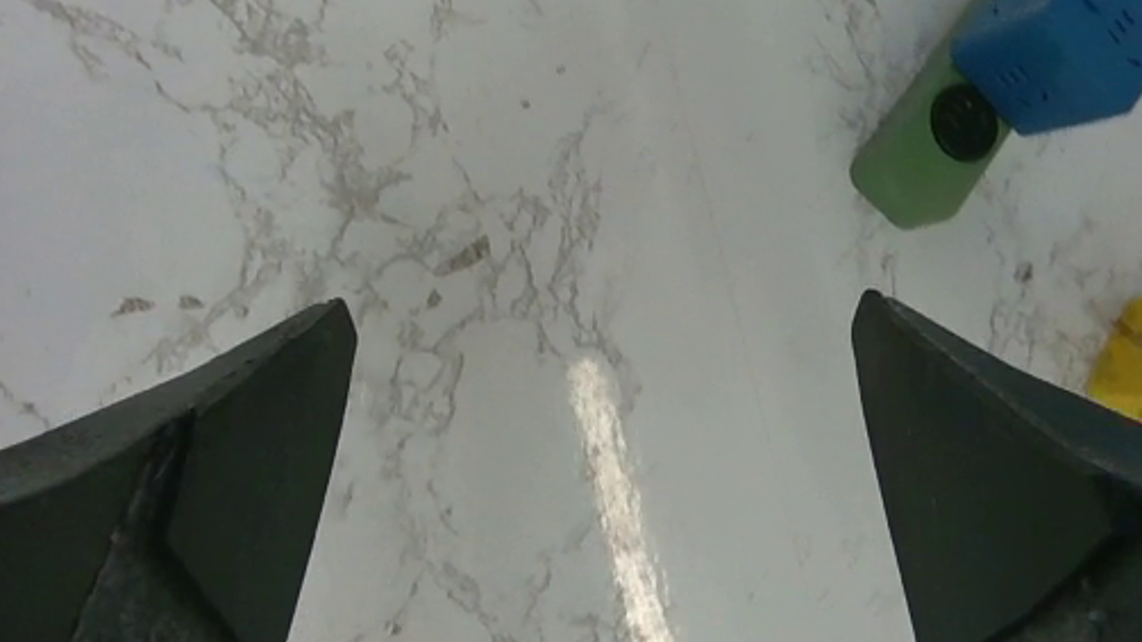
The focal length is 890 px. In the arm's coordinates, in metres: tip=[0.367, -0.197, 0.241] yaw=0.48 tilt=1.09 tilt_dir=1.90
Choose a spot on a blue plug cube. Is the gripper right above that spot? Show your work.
Blue plug cube: at (1068, 39)
Spot straight below the gripper: (452, 357)
Error right in the image: about 0.235 m
Error up in the image: about 0.126 m
Image right, in the arm's axes = (cos(yaw), sin(yaw)) = (cos(0.48), sin(0.48)) = (0.887, 0.462)
Image up, in the arm's axes = (-sin(yaw), cos(yaw)) = (-0.462, 0.887)
Move = error right * image right + error up * image up = 0.235 * (0.887, 0.462) + 0.126 * (-0.462, 0.887) = (0.150, 0.220) m
New position = tip + move = (0.367, -0.197) + (0.150, 0.220) = (0.517, 0.023) m
Distance to move = sqrt(0.150^2 + 0.220^2) = 0.266 m
Lined up (within 0.02 m)? 0.266 >= 0.02, so no
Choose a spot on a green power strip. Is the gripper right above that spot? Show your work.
Green power strip: at (943, 134)
Spot straight below the gripper: (452, 357)
Error right in the image: about 0.216 m
Error up in the image: about 0.101 m
Image right, in the arm's axes = (cos(yaw), sin(yaw)) = (cos(0.48), sin(0.48)) = (0.887, 0.462)
Image up, in the arm's axes = (-sin(yaw), cos(yaw)) = (-0.462, 0.887)
Move = error right * image right + error up * image up = 0.216 * (0.887, 0.462) + 0.101 * (-0.462, 0.887) = (0.145, 0.189) m
New position = tip + move = (0.367, -0.197) + (0.145, 0.189) = (0.512, -0.008) m
Distance to move = sqrt(0.145^2 + 0.189^2) = 0.238 m
Lined up (within 0.02 m)? 0.238 >= 0.02, so no
